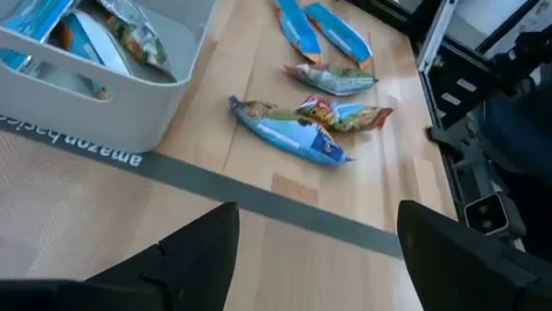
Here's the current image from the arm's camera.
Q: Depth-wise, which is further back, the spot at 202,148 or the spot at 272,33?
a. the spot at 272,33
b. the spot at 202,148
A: a
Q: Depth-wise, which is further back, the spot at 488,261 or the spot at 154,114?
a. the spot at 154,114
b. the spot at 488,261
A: a
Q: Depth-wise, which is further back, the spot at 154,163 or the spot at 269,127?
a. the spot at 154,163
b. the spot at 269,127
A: b
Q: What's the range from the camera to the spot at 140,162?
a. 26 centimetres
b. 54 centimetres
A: a
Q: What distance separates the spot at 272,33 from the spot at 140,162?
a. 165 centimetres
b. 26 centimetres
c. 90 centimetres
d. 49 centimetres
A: b
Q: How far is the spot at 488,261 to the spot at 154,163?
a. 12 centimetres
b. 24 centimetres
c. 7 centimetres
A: b
